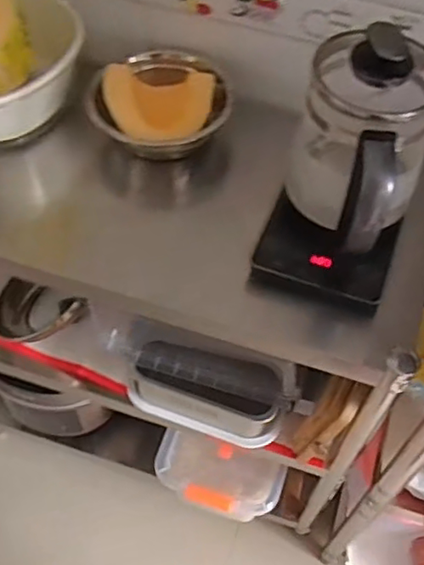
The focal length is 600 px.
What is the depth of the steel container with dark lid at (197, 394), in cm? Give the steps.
Edges: (130, 377), (284, 415)
Physical span ≈ 23.9 cm
Apparent span = √((284 - 130)² + (415 - 377)²) = 159 px
Depth = focal length × physical span / apparent span = 600 × 23.9 / 159 = 90.2 cm
